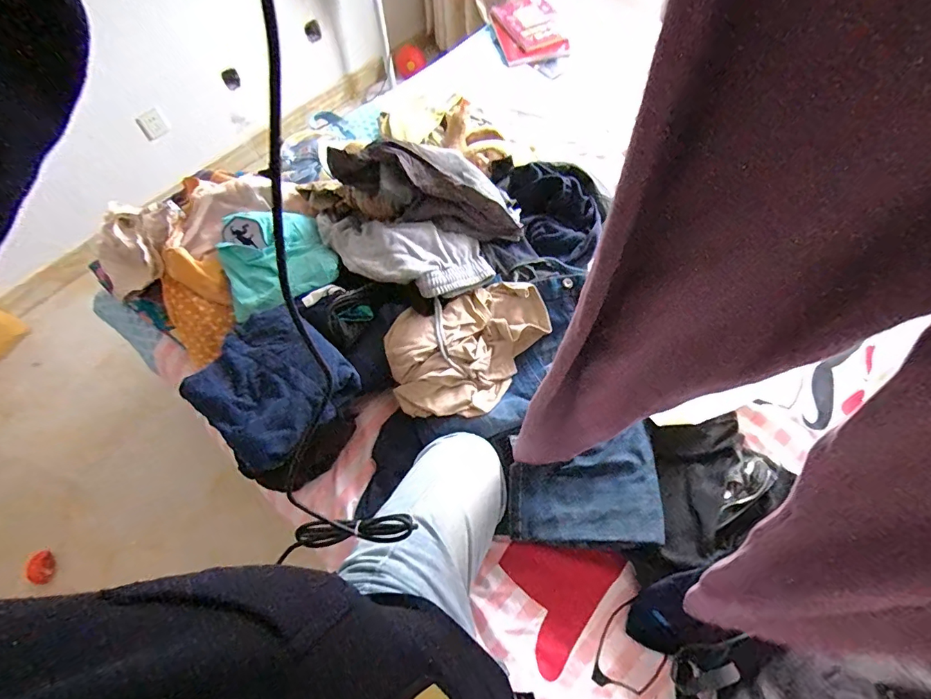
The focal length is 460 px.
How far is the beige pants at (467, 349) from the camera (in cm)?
83.8
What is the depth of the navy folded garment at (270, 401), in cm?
74.1
